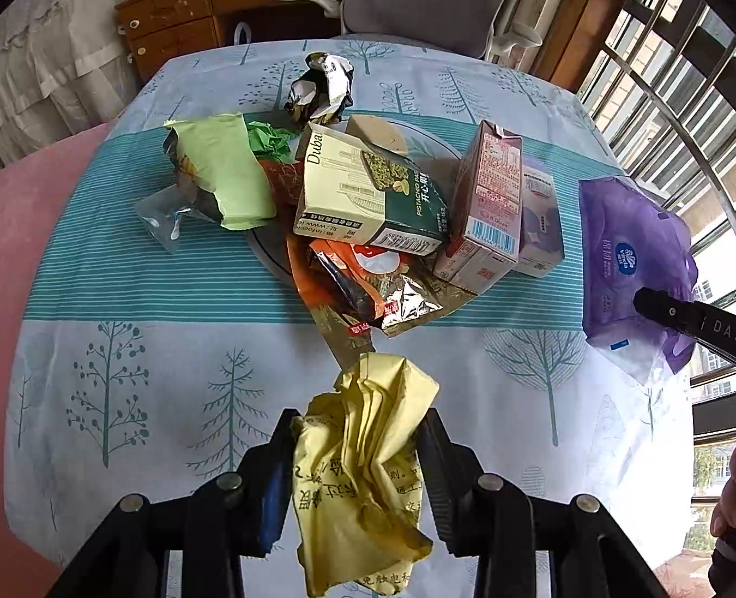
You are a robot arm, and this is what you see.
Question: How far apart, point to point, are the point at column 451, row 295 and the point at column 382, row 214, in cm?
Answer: 8.0

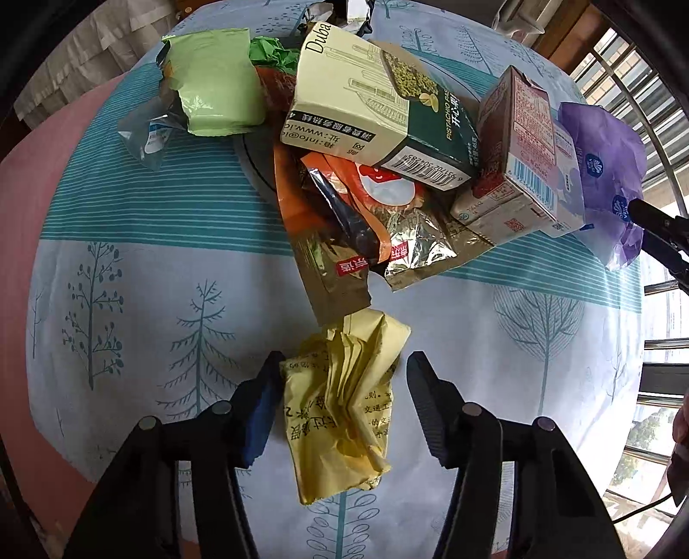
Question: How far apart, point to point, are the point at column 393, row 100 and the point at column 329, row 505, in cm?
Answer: 20.2

